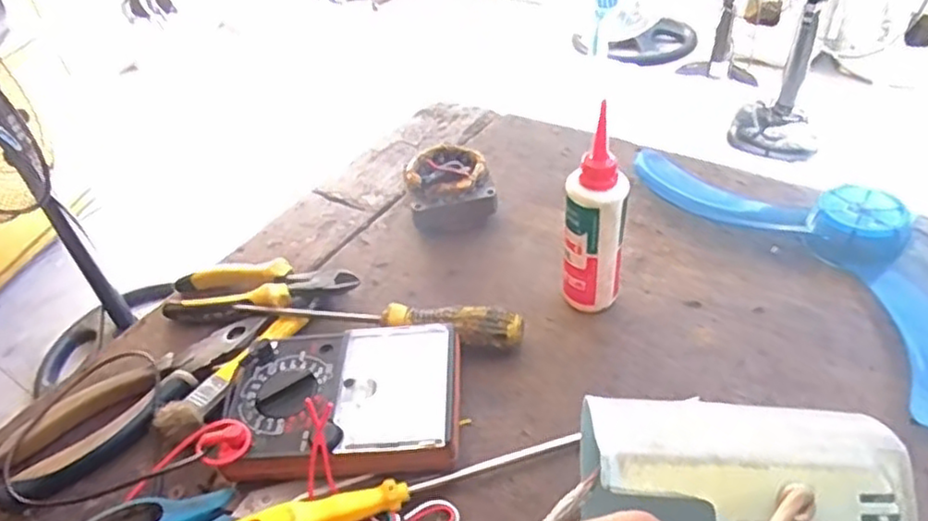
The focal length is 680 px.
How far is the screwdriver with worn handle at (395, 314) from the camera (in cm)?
51.0
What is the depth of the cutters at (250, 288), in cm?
55.3
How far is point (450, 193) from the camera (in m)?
0.578
